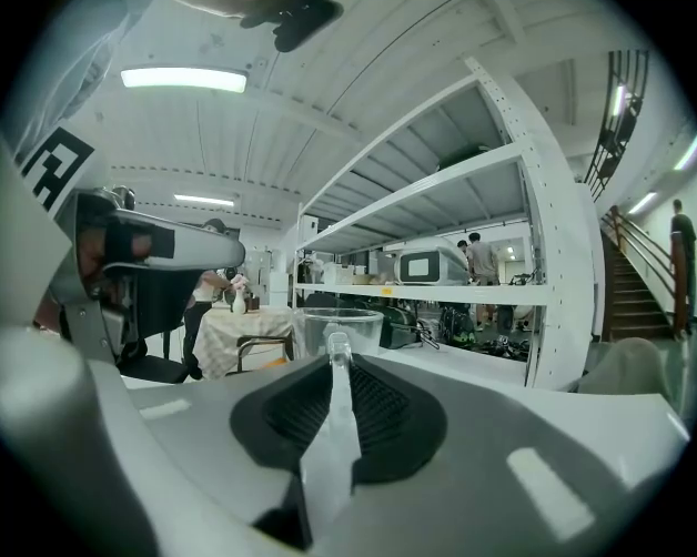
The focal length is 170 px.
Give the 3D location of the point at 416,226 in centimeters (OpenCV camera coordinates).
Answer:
(46.2, -34.8, 106.0)

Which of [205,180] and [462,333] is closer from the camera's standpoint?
[462,333]

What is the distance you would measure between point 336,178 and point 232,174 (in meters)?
2.452

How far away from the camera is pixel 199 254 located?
0.291 ft

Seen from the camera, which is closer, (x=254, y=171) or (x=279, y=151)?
(x=279, y=151)

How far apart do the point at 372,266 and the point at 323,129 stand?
15.572 feet

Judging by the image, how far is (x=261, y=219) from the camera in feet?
13.953

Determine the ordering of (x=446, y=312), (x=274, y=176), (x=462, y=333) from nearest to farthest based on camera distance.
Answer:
(x=462, y=333), (x=446, y=312), (x=274, y=176)

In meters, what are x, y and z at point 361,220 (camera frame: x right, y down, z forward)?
(0.072, -0.328, 0.911)

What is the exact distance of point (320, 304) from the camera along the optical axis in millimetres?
849

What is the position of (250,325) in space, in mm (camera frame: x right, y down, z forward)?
(-761, 371, 1176)

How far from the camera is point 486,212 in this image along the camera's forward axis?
71.7cm

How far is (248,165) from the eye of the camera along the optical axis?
2112mm

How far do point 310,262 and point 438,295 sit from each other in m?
4.866

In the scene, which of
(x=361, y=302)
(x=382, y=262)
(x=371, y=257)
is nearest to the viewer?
(x=382, y=262)

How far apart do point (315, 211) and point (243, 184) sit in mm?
2029

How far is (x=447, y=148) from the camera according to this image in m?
0.750

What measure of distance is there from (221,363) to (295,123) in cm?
251.8

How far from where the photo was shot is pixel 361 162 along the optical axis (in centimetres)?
95.9

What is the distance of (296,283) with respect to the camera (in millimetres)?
1736

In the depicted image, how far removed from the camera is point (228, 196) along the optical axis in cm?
298.2

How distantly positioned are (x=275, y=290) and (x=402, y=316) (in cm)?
375.2

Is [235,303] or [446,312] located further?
[446,312]
